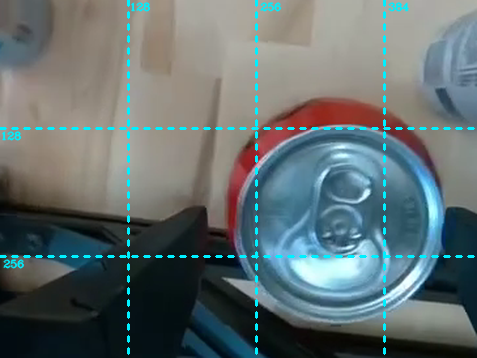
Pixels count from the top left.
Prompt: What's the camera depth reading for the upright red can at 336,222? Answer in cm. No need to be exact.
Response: 12 cm

